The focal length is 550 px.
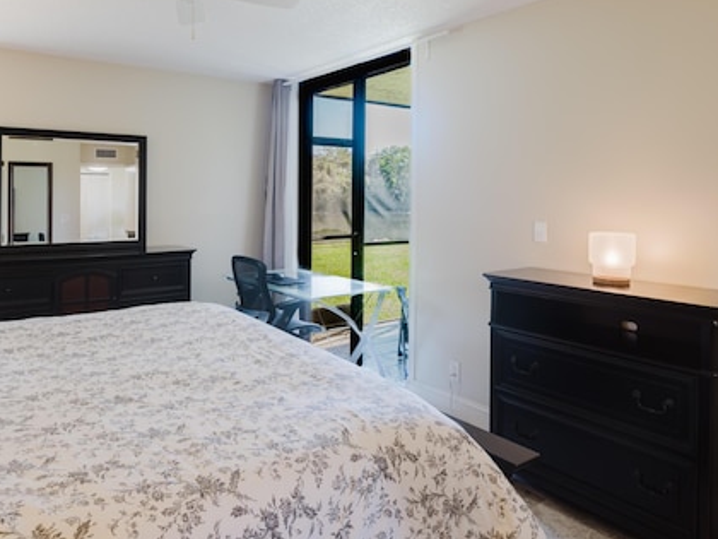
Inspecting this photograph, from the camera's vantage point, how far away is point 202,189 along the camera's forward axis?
456cm

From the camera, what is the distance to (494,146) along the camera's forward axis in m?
3.24

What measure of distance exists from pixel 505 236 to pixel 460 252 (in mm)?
313

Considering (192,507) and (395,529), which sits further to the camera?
(395,529)

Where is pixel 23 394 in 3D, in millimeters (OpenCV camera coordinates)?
(-988, 367, 1523)

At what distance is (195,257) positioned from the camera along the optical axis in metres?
4.57

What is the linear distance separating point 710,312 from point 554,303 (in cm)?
62

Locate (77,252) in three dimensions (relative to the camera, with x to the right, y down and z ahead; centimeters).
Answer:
(-208, -13, 384)

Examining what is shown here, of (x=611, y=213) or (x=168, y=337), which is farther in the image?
(x=611, y=213)

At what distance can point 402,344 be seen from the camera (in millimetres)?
4539

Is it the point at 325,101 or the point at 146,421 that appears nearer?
the point at 146,421

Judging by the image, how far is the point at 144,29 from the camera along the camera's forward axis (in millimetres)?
3233

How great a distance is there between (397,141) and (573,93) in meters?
1.64

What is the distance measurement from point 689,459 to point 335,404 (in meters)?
1.45

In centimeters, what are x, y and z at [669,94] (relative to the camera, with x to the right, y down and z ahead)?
(135, -77, 256)

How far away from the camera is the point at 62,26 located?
312 cm

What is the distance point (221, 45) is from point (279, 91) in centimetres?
109

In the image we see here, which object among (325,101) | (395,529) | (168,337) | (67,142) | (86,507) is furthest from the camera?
(325,101)

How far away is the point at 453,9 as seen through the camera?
120 inches

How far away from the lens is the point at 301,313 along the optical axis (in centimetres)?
456

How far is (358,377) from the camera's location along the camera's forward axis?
1.77 meters

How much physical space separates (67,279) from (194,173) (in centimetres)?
140

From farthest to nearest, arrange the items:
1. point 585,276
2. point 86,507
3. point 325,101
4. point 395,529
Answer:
point 325,101, point 585,276, point 395,529, point 86,507
